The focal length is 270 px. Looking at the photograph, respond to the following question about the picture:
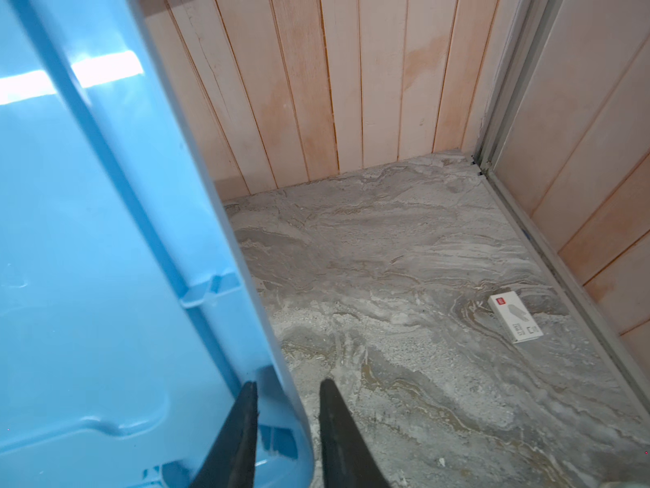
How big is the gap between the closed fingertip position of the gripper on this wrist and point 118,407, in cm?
6.7

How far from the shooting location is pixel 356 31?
1.338ft

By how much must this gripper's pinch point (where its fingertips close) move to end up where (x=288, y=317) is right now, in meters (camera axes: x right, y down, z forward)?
(-0.046, 0.059, 0.329)

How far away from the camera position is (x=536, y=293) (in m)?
0.407

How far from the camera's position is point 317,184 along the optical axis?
22.93 inches

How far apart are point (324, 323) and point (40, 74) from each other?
39.1 cm

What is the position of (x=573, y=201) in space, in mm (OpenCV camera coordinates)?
(350, -58, 446)

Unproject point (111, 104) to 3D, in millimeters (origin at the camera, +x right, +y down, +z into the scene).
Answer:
(-53, -33, 60)

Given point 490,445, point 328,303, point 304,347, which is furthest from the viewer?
point 328,303

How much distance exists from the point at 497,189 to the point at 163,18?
2.060 ft

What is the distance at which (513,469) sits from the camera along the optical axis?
31.1 centimetres

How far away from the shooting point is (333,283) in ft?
1.469

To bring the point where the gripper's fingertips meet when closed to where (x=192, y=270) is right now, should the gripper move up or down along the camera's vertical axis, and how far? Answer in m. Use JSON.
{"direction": "up", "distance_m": 0.041}

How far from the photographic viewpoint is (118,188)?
2.70 inches

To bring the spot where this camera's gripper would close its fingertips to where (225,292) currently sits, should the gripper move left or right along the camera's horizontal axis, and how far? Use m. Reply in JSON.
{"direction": "left", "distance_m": 0.018}

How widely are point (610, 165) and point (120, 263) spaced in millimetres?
521

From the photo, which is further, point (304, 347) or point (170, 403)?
point (304, 347)

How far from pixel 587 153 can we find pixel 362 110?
311mm

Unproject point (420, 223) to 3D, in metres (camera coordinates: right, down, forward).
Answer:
(0.158, -0.034, 0.493)

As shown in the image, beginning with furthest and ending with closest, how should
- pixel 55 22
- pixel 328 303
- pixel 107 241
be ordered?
pixel 328 303, pixel 107 241, pixel 55 22

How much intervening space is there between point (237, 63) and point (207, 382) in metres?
0.456

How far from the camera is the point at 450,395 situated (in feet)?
1.150

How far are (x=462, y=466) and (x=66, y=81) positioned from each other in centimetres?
41.8

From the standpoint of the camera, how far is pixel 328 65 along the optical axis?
43.4 centimetres

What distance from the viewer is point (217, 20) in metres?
0.366

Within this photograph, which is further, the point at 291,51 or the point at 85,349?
the point at 291,51
